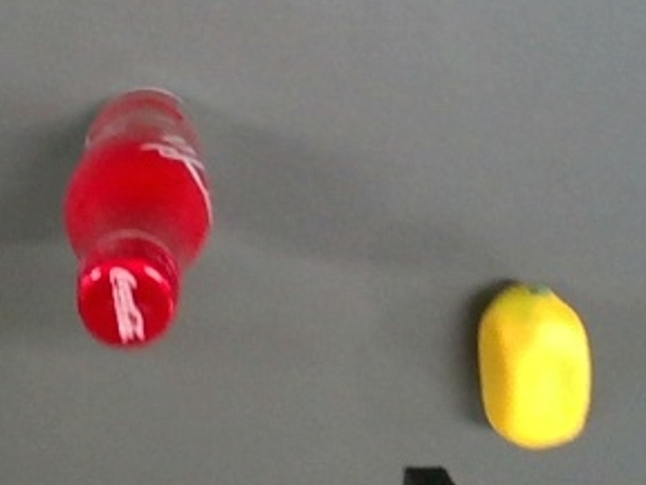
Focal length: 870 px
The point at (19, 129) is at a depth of 380mm.
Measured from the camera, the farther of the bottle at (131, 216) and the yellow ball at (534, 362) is the yellow ball.
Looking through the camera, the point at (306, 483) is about 473mm away.
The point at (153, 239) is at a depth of 240mm.
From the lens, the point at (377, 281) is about 438mm away.
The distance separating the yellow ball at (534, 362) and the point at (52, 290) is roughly 229mm.
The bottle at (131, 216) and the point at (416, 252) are 216mm apart.
